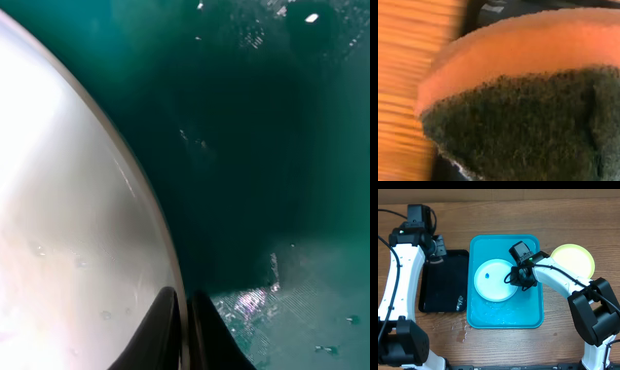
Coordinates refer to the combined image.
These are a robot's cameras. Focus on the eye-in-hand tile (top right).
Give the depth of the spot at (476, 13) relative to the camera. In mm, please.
271 mm
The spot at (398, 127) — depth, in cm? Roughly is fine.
30 cm
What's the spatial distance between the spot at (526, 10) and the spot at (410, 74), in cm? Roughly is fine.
10 cm
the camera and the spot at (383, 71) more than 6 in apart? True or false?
true
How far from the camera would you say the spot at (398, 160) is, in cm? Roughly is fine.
30 cm
